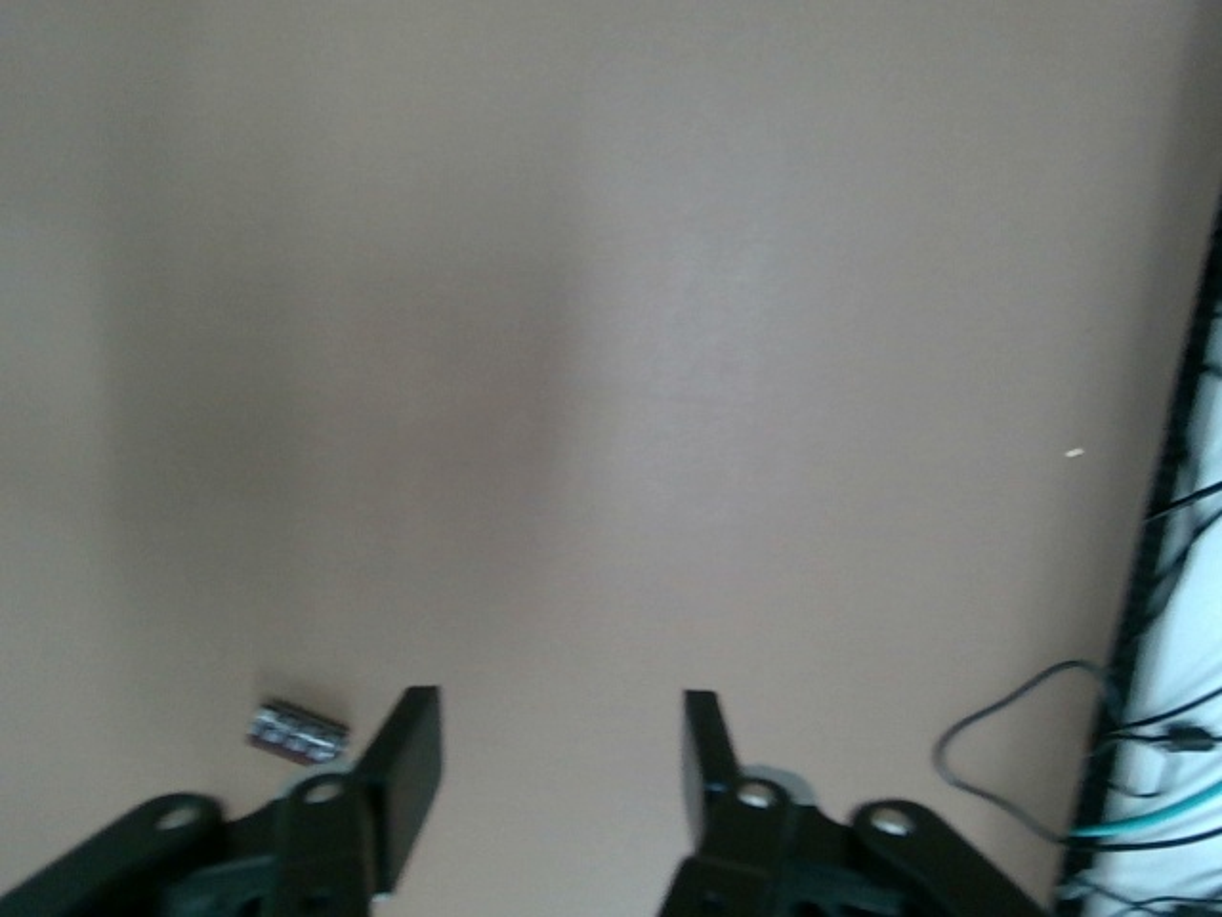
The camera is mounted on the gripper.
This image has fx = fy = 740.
End to end, the small black block at x=300, y=726 spans about 6.5 centimetres.
In this image, the depth of the small black block at x=300, y=726 is roughly 50.4 centimetres.
